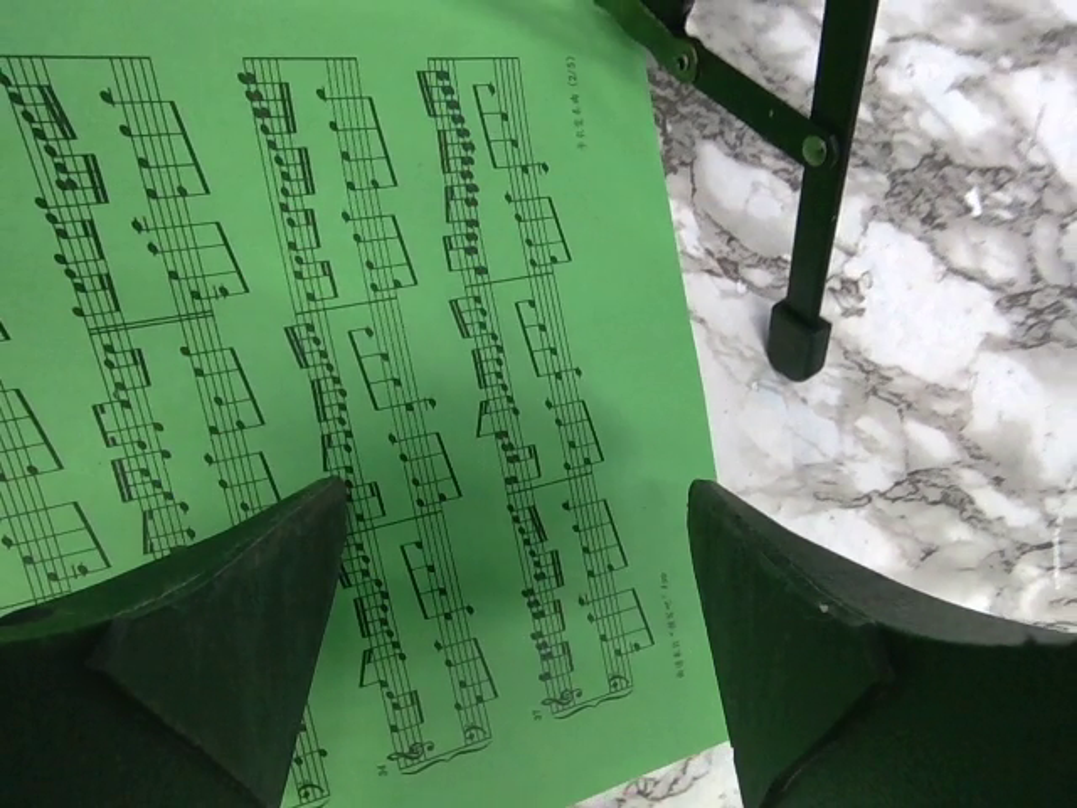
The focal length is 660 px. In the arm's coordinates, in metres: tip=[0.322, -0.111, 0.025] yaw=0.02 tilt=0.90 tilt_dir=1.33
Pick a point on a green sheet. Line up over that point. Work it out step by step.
Green sheet: at (354, 239)
Going straight down, the gripper lands at: (496, 487)
Offset right in the picture ≈ -0.034 m
Offset up in the picture ≈ 0.059 m
Picture right, in the arm's axes = (cos(yaw), sin(yaw)) = (cos(0.02), sin(0.02)) = (1.000, 0.020)
Picture up, in the arm's axes = (-sin(yaw), cos(yaw)) = (-0.020, 1.000)
Move = offset right × picture right + offset up × picture up = -0.034 × (1.000, 0.020) + 0.059 × (-0.020, 1.000) = (-0.035, 0.058) m
Target = tip + move = (0.322, -0.111) + (-0.035, 0.058) = (0.287, -0.053) m
Distance to move = √((-0.035)² + 0.058²) = 0.068 m
Lined up to begin with (within 0.02 m)? 0.068 ≥ 0.02, so no
